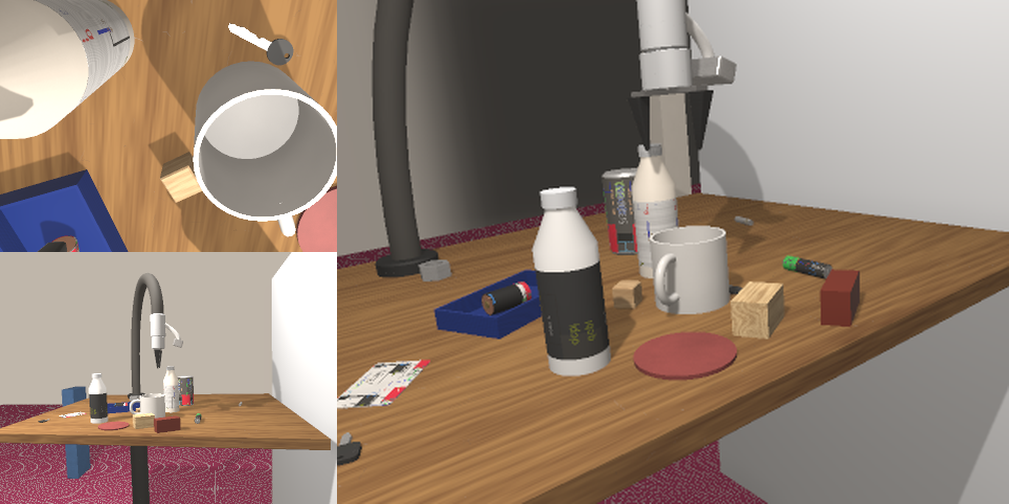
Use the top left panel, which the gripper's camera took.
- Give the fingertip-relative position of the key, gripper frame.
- 1.9 inches right, 1.3 inches up, 6.4 inches forward
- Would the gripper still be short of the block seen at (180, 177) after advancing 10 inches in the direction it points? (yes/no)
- no
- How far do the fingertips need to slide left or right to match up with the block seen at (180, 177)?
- 0.8 inches left
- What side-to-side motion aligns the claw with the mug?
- 1.8 inches right
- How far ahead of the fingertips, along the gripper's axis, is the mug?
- 6.5 inches
